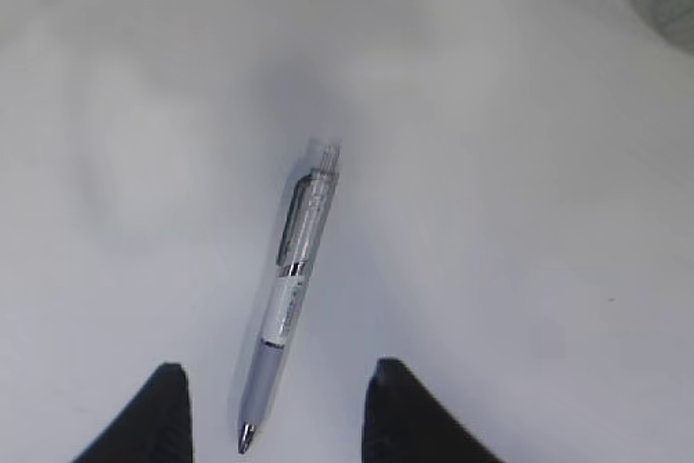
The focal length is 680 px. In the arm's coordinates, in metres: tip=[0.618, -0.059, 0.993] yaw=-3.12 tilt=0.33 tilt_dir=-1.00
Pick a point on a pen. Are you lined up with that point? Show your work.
Pen: pixel (313, 191)
Spot straight below the gripper: (340, 231)
Gap right in the image ≈ -0.013 m
Gap up in the image ≈ 0.018 m
Image right, in the arm's axes = (cos(yaw), sin(yaw)) = (cos(-3.12), sin(-3.12)) = (-1.000, -0.022)
Image up, in the arm's axes = (-sin(yaw), cos(yaw)) = (0.022, -1.000)
Move = gap right * image right + gap up * image up = -0.013 * (-1.000, -0.022) + 0.018 * (0.022, -1.000) = (0.013, -0.018) m
Target = tip + move = (0.618, -0.059) + (0.013, -0.018) = (0.631, -0.077) m
Length of the move = sqrt(0.013^2 + (-0.018)^2) = 0.022 m
Lined up (within 0.02 m)? 0.022 >= 0.02, so no
